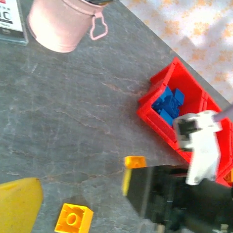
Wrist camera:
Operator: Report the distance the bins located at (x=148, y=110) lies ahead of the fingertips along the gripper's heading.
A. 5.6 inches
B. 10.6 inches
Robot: B
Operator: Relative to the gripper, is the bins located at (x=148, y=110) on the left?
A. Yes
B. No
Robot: B
